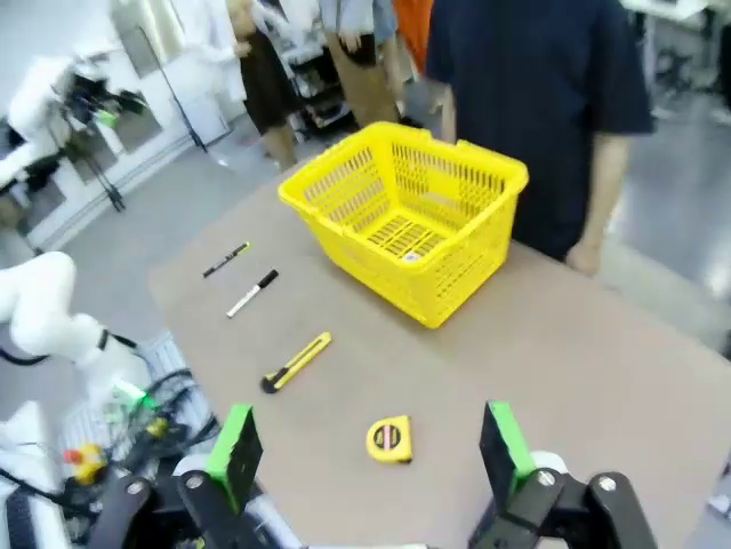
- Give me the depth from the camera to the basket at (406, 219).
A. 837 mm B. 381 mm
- A
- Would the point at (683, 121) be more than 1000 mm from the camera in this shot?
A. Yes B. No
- A
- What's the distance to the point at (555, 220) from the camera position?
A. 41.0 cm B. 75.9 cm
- B
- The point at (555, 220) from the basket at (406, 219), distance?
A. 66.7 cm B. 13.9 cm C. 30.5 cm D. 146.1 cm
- C
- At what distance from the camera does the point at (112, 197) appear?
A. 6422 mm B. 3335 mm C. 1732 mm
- B
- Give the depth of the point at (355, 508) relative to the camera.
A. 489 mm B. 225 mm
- A
